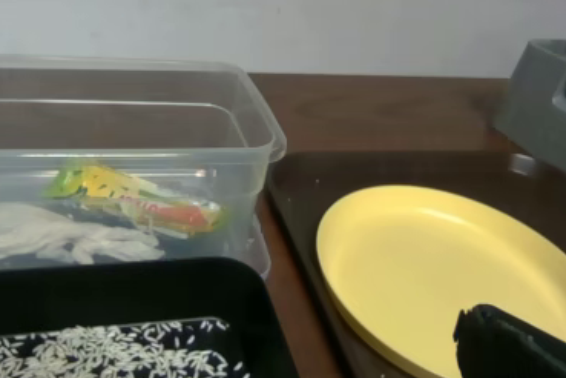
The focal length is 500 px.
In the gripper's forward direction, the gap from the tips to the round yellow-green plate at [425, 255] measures 22.3 centimetres.
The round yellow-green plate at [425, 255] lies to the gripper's right.
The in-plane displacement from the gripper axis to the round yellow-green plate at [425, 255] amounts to 15.2 centimetres right and 15.0 centimetres down.
